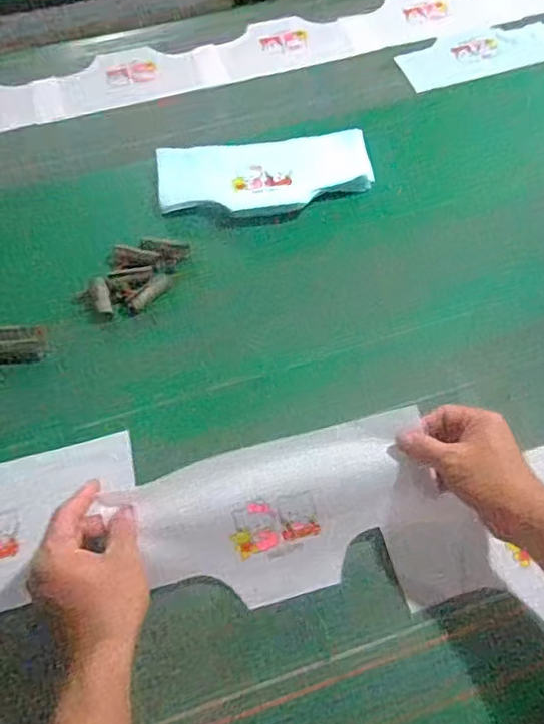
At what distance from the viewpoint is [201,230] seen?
0.80 m

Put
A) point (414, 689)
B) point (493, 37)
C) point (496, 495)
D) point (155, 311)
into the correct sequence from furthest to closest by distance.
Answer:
1. point (493, 37)
2. point (155, 311)
3. point (414, 689)
4. point (496, 495)

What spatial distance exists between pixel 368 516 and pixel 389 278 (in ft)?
1.04

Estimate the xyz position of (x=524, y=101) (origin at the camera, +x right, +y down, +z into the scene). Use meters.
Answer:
(0.368, -0.380, 0.836)

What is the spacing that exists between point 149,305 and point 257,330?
13.8cm

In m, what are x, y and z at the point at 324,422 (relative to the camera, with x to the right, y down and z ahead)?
(0.069, 0.077, 0.764)

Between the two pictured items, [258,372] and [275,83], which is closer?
[258,372]

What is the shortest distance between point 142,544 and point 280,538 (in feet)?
0.41

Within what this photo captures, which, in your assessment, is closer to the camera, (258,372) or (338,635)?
(338,635)

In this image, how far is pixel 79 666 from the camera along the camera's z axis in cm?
45.2

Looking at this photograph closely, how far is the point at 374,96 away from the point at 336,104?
68 mm

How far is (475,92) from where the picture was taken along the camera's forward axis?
2.931ft

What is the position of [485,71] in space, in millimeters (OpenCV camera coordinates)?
(360, -489, 972)

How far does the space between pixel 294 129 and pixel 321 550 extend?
723 millimetres

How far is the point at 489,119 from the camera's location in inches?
32.86

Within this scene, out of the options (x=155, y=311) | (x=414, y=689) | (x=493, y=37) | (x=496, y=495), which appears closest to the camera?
(x=496, y=495)

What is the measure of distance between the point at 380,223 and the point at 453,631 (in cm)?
49.4

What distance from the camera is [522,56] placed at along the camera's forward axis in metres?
0.97

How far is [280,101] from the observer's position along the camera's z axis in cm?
104.2

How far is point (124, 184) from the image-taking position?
105.4 cm

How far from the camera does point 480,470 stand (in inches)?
19.08

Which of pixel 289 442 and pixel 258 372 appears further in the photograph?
pixel 258 372

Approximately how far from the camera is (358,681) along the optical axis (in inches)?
21.19
